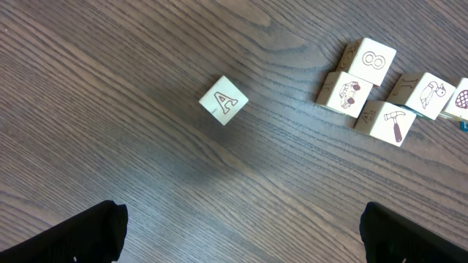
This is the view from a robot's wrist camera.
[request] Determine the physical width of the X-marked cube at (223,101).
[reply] 2.8 cm
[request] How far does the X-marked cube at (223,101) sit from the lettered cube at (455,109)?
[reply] 19.3 cm
